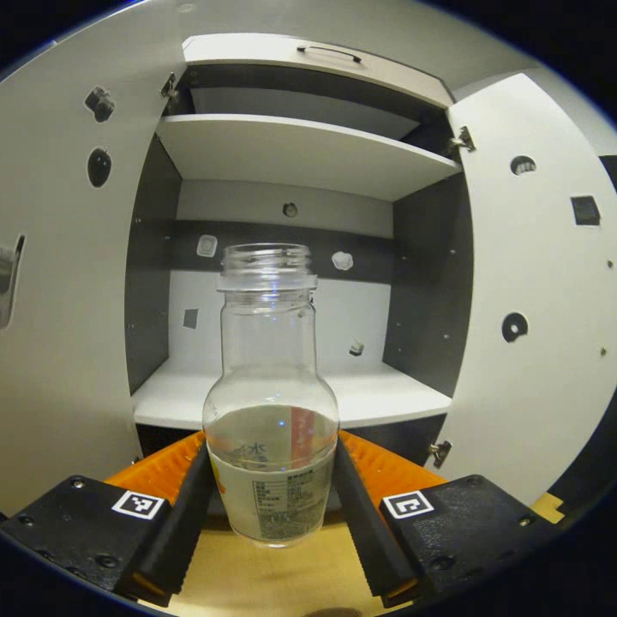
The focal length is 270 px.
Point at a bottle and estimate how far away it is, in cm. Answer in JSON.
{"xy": [269, 408], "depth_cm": 9.5}
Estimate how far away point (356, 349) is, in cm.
57.4
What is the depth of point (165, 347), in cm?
50.2
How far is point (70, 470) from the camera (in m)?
0.132
